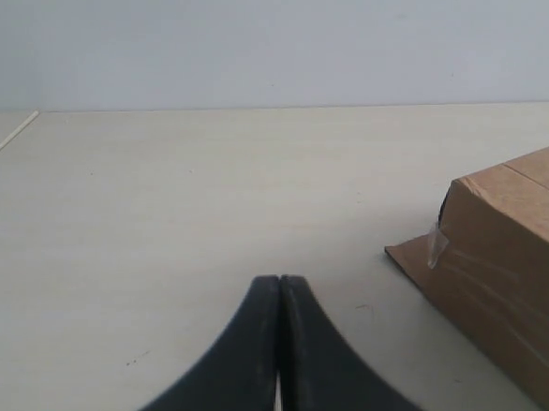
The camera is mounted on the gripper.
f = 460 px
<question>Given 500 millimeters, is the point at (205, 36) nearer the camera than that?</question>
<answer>Nope.</answer>
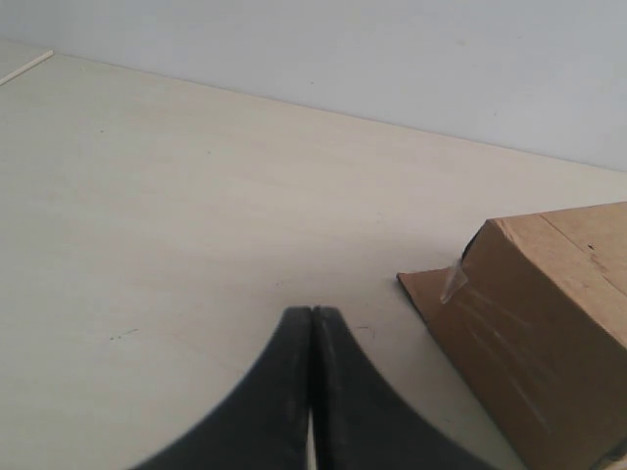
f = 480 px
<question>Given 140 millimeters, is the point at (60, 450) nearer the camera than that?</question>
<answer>Nope.</answer>
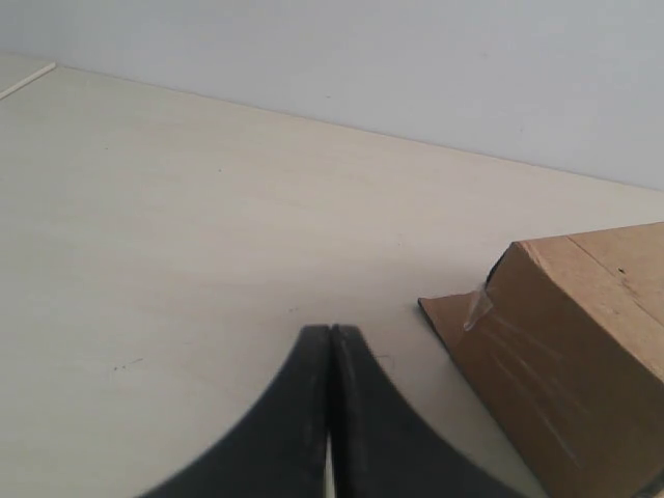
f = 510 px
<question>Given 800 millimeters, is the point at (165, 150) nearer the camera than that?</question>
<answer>Yep.</answer>
